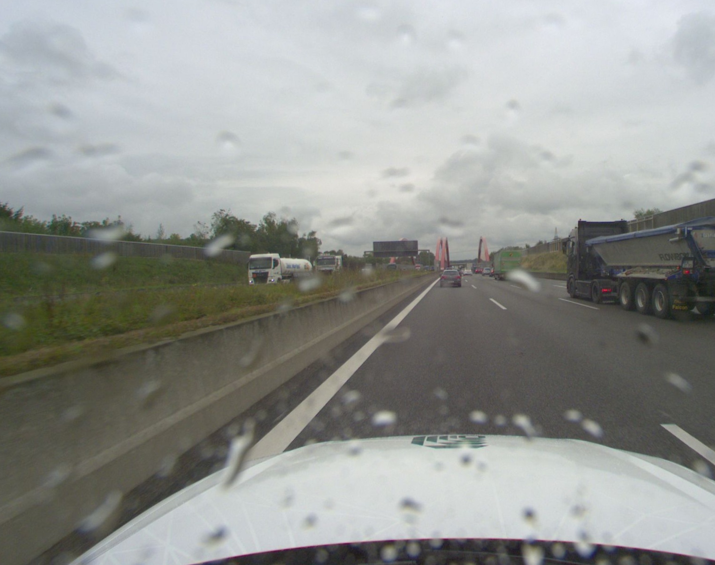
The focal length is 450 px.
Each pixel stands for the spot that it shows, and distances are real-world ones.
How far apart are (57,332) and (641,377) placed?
6.99 meters

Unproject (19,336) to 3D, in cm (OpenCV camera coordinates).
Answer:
(-314, 50, 507)

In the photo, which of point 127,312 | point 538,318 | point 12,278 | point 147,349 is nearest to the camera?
point 147,349

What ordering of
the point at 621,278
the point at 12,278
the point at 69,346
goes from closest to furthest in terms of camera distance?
the point at 69,346 < the point at 621,278 < the point at 12,278

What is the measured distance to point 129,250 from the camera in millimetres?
49728

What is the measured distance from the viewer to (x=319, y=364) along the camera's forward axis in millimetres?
7559

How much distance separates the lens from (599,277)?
20.1m

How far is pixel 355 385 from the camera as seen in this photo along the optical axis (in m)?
6.10

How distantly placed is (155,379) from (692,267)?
13153 mm

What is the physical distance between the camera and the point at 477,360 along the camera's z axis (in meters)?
7.24

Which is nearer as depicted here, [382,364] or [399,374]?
[399,374]

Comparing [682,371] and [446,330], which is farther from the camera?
[446,330]

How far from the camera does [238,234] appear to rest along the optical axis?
275 feet

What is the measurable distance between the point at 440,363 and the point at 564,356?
2.24 metres

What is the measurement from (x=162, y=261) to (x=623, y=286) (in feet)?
151

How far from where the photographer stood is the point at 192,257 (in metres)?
60.3

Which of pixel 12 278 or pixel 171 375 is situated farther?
pixel 12 278

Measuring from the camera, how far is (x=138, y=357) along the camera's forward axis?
3905mm

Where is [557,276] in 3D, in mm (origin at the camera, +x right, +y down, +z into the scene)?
(26415, -753, 55624)

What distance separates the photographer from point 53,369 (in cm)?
340

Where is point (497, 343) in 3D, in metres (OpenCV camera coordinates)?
(2.88, 1.23, 8.85)

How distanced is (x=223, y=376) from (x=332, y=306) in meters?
4.63

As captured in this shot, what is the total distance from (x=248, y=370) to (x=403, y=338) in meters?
4.83
